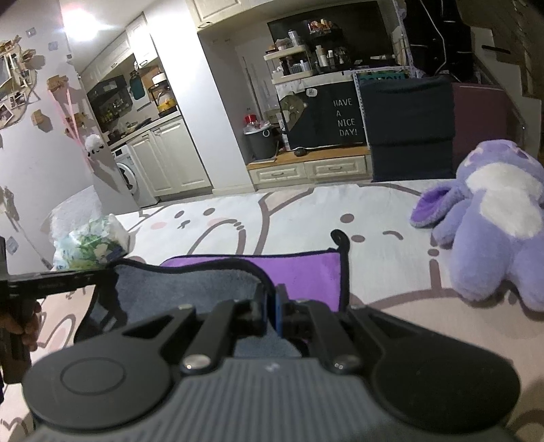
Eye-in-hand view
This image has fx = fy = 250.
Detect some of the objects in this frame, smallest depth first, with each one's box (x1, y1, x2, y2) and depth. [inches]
purple cloth: [161, 250, 342, 311], 10.4 in
floral tissue pack: [53, 214, 129, 270], 16.1 in
dark gray chair: [360, 77, 455, 182], 30.6 in
white storage shelf: [264, 45, 308, 61], 58.2 in
white cabinet: [126, 15, 158, 68], 62.5 in
white storage shelf: [271, 71, 313, 85], 62.9 in
white cabinet: [91, 32, 133, 81], 66.5 in
black letter board: [280, 81, 366, 150], 67.6 in
white cabinet: [305, 156, 367, 179], 72.7 in
white cabinet: [81, 64, 101, 93], 77.5 in
white cabinet: [250, 163, 307, 185], 79.4 in
gray trash bin: [245, 123, 276, 160], 79.6 in
yellow coffee maker: [149, 73, 177, 118], 85.2 in
white cabinet: [127, 117, 210, 196], 92.1 in
white washing machine: [112, 145, 158, 208], 105.5 in

